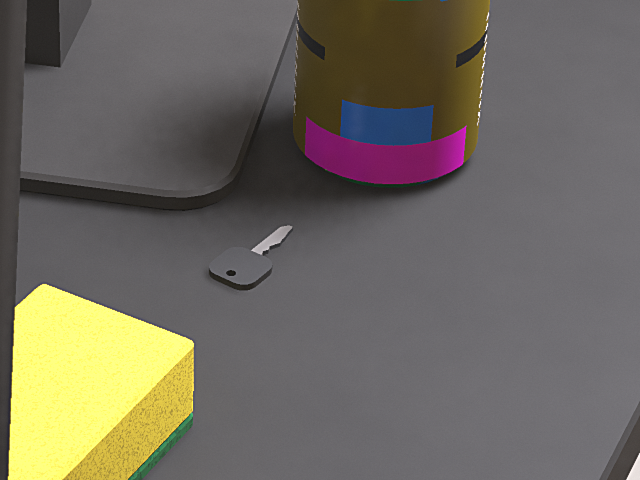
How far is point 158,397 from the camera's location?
2.903 feet

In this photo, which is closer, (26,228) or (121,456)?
(121,456)

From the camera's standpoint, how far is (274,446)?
2.996 feet

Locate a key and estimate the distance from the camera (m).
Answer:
[247,262], 0.998 m

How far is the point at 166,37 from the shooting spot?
3.674 ft

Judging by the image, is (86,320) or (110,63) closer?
(86,320)

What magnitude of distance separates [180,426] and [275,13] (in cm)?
28.6

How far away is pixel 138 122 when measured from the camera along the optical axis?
41.87 inches

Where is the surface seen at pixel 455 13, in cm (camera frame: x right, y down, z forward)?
(5.4, -9.0, 100.2)

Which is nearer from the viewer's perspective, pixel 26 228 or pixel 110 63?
pixel 26 228

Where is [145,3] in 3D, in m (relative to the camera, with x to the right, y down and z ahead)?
(-0.079, -0.107, 1.143)

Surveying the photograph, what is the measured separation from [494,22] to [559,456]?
304 millimetres

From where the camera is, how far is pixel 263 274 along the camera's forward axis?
99.2 cm

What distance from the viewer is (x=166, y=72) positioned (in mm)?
1096

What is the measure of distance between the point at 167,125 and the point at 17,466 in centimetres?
25.8

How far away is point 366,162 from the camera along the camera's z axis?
1.04 metres

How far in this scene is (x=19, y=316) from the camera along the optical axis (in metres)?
0.91

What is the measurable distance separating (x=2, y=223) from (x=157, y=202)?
430 millimetres
